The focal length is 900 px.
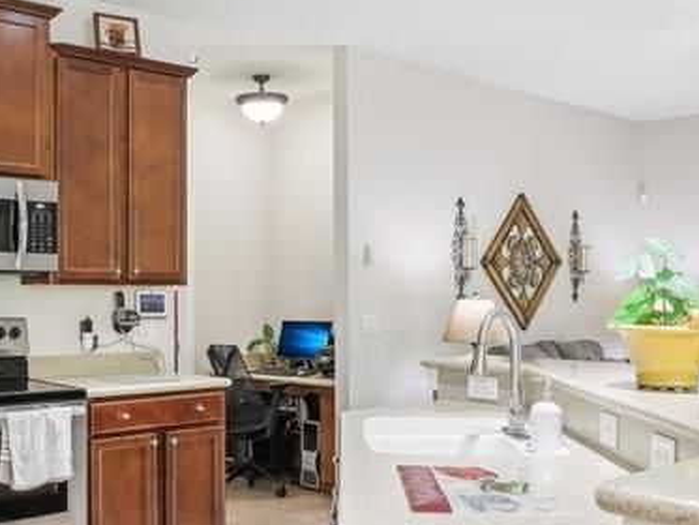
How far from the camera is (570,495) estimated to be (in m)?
1.75

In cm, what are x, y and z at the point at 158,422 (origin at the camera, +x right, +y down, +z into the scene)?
(-89, 74, 402)

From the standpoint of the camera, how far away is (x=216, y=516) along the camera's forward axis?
13.9ft

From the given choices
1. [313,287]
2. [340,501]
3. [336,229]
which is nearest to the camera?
[340,501]

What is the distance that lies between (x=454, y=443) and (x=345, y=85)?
11.1ft

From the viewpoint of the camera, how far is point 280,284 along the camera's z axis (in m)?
7.49

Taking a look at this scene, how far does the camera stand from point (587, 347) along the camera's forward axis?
6929 mm

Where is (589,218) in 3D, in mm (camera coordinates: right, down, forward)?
(1862, -330, 7388)

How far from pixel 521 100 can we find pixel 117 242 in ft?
12.0

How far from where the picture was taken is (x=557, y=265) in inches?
276

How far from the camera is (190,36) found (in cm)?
498

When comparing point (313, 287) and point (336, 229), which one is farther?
point (313, 287)

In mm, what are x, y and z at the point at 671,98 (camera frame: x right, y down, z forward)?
(2367, -1206, 7082)

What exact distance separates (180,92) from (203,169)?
263 centimetres

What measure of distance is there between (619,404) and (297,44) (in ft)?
12.1

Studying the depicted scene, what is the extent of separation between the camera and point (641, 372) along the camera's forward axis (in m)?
2.39

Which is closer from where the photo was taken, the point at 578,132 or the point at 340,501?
the point at 340,501

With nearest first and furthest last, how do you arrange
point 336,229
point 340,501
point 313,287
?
point 340,501
point 336,229
point 313,287

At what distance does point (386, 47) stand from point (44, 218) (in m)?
2.52

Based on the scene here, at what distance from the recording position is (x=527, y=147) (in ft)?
22.3

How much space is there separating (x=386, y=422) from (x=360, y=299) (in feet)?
9.47

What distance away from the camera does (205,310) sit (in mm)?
7048
